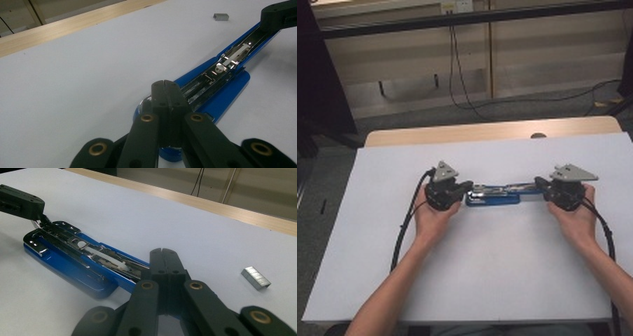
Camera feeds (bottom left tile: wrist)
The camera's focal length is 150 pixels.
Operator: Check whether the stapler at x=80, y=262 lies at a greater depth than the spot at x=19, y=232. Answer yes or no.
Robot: no
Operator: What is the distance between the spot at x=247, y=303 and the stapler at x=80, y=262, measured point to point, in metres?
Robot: 0.162 m
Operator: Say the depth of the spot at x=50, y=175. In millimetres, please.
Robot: 382 mm
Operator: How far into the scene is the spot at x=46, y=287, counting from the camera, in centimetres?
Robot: 14.7 cm
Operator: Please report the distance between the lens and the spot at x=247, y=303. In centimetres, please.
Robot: 14.1 cm
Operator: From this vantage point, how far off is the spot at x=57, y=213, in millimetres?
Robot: 251 mm
